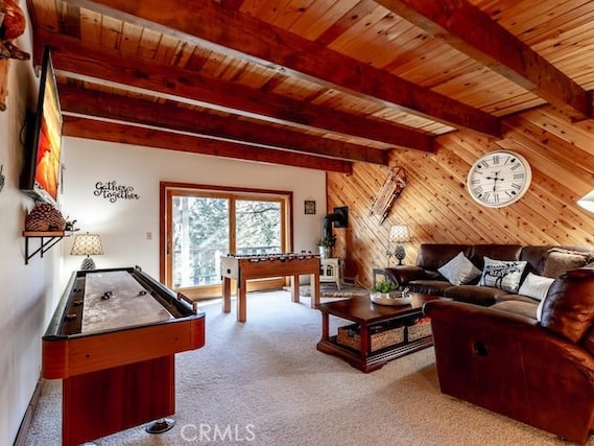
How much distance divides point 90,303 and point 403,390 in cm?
222

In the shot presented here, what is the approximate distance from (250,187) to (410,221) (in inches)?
114

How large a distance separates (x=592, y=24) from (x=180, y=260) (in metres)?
5.50

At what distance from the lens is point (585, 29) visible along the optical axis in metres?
2.43

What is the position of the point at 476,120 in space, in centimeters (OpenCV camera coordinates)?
(217, -124, 399)

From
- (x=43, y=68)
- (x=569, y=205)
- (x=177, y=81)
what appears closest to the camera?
(x=43, y=68)

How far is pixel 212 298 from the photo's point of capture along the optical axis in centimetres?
559

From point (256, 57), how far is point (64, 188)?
3704 mm

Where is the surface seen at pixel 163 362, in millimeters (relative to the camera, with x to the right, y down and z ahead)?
(-805, 843, 1969)

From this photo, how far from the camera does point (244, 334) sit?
3611 mm

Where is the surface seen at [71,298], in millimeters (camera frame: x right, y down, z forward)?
(-1513, 504, 2186)

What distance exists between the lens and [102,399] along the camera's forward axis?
1.77 m

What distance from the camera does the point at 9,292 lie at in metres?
1.58

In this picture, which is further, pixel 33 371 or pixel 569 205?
pixel 569 205

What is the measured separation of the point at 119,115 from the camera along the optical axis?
11.5 ft

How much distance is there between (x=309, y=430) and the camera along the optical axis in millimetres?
1924

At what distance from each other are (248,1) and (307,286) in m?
5.16

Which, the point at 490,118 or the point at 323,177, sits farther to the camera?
the point at 323,177

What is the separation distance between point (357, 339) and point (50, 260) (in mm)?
2927

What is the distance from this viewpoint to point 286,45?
7.62 feet

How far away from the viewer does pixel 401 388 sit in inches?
95.9

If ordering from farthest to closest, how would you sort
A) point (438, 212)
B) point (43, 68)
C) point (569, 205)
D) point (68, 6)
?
1. point (438, 212)
2. point (569, 205)
3. point (68, 6)
4. point (43, 68)

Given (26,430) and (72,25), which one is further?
(72,25)
